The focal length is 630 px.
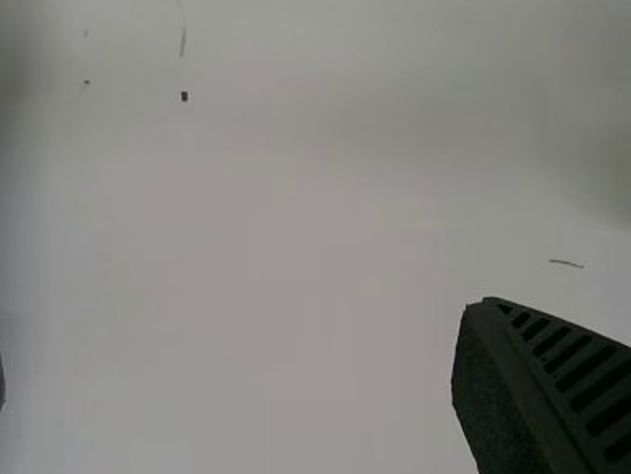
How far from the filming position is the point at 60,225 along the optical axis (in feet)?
1.15

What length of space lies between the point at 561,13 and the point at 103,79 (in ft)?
1.00

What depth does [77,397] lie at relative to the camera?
33.2 centimetres

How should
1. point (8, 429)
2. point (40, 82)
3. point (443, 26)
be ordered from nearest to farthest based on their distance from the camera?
point (8, 429), point (40, 82), point (443, 26)

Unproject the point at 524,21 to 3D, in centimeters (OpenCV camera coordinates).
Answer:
(13.8, -14.2, 43.0)

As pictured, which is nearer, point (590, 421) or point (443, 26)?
point (590, 421)

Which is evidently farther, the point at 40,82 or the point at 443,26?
the point at 443,26

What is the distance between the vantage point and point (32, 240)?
0.35m

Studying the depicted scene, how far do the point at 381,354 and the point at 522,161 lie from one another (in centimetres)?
15.4

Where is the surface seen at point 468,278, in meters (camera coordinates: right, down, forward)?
(0.092, 0.026, 0.387)

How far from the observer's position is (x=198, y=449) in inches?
13.31

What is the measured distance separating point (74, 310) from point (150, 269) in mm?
48

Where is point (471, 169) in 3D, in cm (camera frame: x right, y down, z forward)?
(9.7, -4.2, 40.2)

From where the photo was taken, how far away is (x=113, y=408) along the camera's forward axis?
334 millimetres

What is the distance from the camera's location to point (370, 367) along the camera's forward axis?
365mm

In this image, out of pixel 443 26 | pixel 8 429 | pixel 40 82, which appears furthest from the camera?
pixel 443 26

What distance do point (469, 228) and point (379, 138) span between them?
0.08m

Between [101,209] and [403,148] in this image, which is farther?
[403,148]

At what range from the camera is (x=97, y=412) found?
13.09 inches

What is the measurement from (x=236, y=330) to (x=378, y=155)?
138mm

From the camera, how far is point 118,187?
0.36m

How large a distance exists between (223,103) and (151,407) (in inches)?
7.27

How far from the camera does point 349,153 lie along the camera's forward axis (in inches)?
15.38
